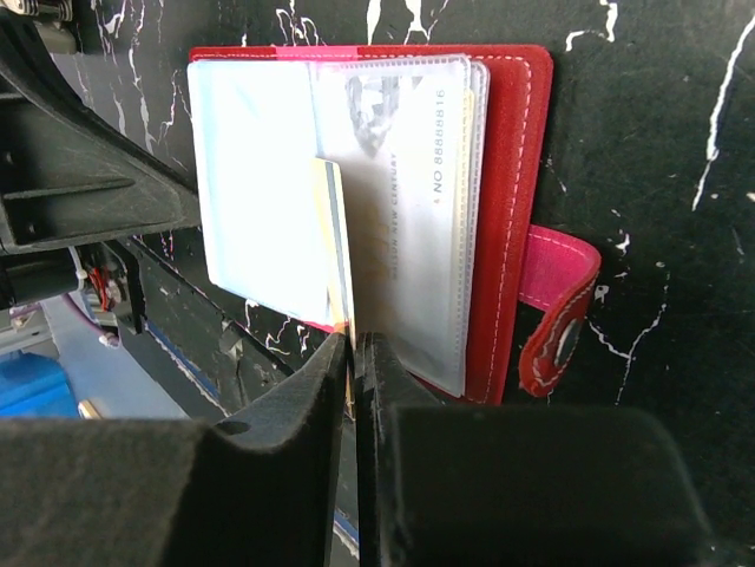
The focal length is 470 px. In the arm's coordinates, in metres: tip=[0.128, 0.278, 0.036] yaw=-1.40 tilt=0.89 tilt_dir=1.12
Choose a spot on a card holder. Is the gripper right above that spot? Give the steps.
Card holder: pixel (557, 277)
Spot straight below the gripper: (353, 340)
Error right in the picture ≈ 0.053 m
Error up in the picture ≈ 0.030 m
Picture right, in the arm's axes = (cos(yaw), sin(yaw)) = (cos(-1.40), sin(-1.40)) = (0.170, -0.985)
Picture up, in the arm's axes = (-sin(yaw), cos(yaw)) = (0.985, 0.170)
Move = error right × picture right + error up × picture up = 0.053 × (0.170, -0.985) + 0.030 × (0.985, 0.170) = (0.039, -0.047) m
Goal = tip + move = (0.128, 0.278) + (0.039, -0.047) = (0.167, 0.231) m
Distance to move = √(0.039² + (-0.047)²) = 0.061 m
Lined up (within 0.02 m)? 0.061 ≥ 0.02, so no
